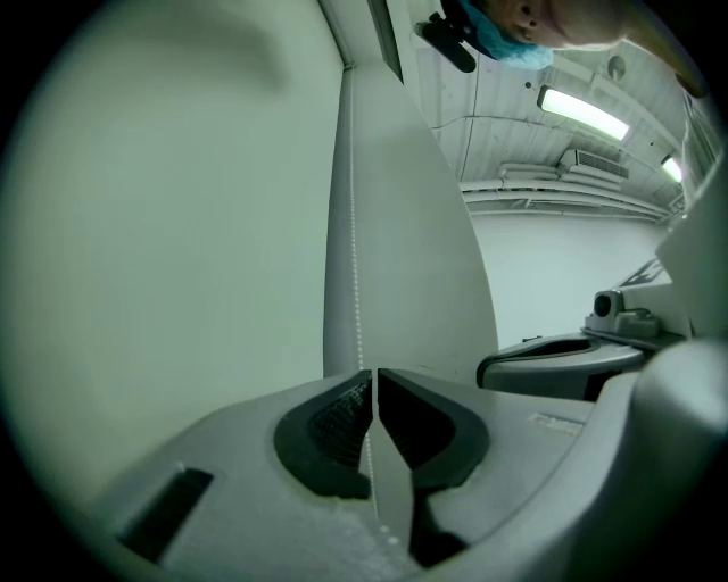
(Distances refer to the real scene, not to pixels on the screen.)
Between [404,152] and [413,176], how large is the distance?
0.062 meters

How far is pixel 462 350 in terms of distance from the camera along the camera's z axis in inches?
5.96

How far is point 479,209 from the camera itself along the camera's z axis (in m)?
1.572

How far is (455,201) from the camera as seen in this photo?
0.621 feet

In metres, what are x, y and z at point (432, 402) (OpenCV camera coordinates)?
(0.028, 0.048, 0.062)

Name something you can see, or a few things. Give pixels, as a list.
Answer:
- bead chain (355, 284)

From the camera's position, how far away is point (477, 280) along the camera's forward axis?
163 mm

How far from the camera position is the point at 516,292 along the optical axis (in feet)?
4.586

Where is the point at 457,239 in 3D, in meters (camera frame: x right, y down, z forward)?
(0.103, -0.058, 0.178)

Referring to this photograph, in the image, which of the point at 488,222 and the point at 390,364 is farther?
the point at 488,222

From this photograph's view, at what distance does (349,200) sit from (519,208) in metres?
2.322

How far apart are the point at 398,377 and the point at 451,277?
12.5 cm

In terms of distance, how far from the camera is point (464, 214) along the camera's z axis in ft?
0.600

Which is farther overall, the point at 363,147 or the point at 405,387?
the point at 363,147

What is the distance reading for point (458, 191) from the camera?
192 mm

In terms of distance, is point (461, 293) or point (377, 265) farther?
point (377, 265)

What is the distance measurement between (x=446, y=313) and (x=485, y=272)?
0.206ft

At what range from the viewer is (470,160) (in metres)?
1.323
